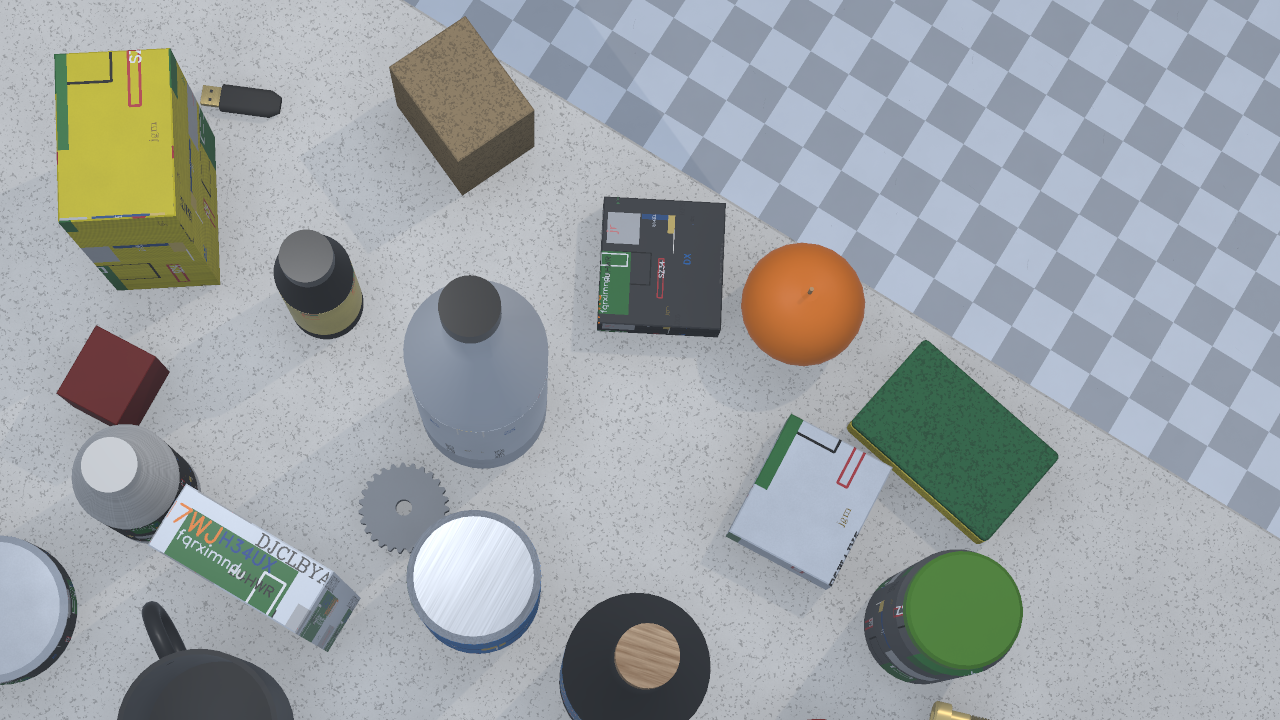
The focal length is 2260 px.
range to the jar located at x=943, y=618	1.21 m
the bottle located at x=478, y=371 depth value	1.14 m
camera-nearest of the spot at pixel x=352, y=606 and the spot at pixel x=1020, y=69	The spot at pixel x=352, y=606
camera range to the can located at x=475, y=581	1.24 m
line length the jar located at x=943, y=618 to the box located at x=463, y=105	0.41 m
